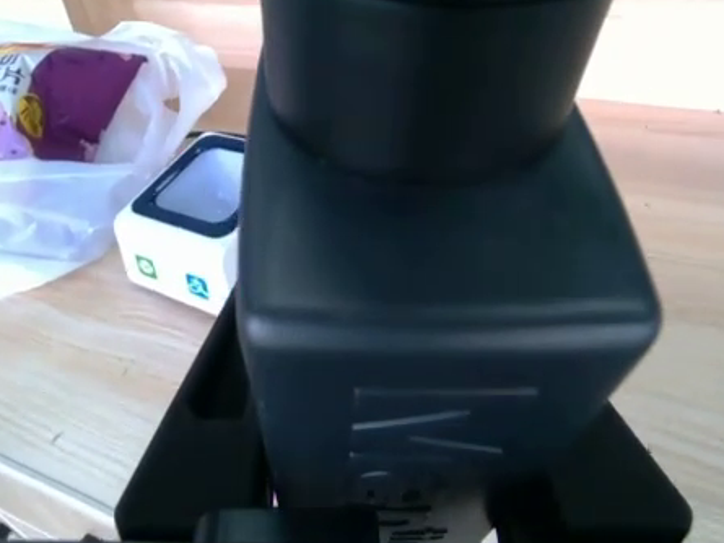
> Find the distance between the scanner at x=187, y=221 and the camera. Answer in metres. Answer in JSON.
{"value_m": 0.322}
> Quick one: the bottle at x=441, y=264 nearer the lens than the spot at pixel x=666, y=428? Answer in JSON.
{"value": true}
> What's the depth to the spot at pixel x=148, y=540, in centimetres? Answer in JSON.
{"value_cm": 6.5}
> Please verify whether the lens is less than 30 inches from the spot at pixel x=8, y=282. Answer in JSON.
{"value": true}
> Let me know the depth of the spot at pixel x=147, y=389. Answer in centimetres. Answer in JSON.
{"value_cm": 30.1}
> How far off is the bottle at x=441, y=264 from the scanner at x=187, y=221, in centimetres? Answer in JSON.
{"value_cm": 29.4}
